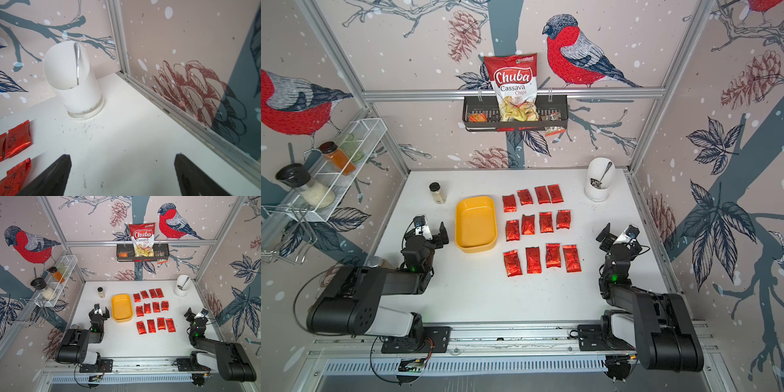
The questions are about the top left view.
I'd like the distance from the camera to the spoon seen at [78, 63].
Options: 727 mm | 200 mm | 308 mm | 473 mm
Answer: 308 mm
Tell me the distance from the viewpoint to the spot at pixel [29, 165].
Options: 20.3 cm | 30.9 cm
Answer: 20.3 cm
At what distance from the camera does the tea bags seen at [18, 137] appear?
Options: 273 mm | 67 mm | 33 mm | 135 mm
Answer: 273 mm
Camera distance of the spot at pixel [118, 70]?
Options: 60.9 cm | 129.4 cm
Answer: 60.9 cm
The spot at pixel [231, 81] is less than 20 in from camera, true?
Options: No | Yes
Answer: Yes
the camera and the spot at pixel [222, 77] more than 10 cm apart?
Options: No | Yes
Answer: Yes
